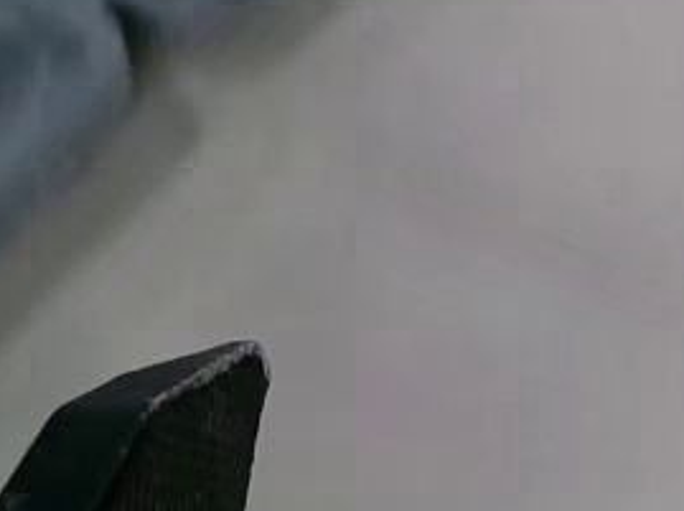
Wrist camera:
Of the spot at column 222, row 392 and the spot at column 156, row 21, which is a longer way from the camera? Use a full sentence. Of the spot at column 222, row 392 and the spot at column 156, row 21, the more distant from the viewpoint is the spot at column 156, row 21.
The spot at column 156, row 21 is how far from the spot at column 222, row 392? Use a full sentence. The distance of the spot at column 222, row 392 from the spot at column 156, row 21 is about 174 mm.
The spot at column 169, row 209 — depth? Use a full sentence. The spot at column 169, row 209 lies at roughly 235 mm from the camera.
